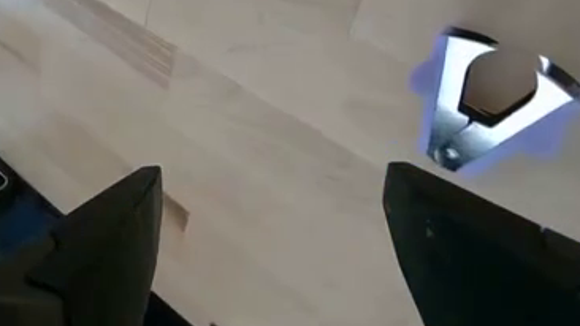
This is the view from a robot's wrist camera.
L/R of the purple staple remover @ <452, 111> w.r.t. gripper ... Right.
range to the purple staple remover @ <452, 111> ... 166mm.
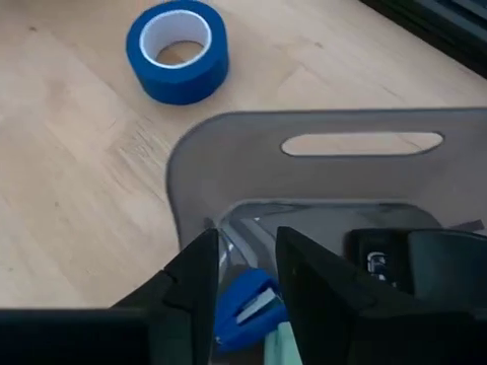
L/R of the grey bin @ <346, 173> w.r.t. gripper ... Right.
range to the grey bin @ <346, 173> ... 139mm.
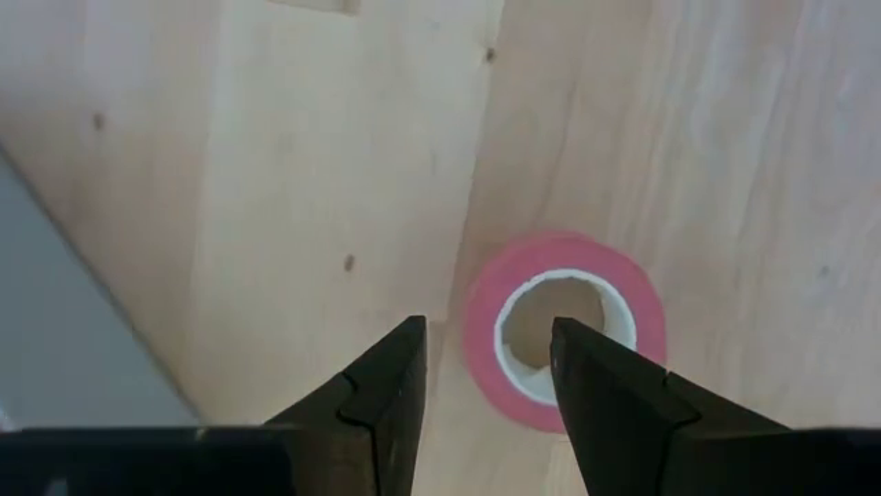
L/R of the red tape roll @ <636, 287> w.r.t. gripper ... Right.
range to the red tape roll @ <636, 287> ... 131mm.
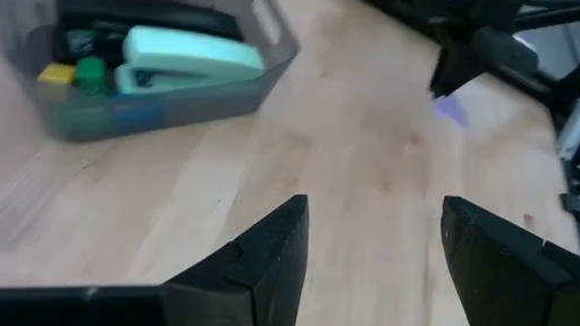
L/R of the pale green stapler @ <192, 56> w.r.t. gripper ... Left.
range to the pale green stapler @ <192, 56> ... 296mm.
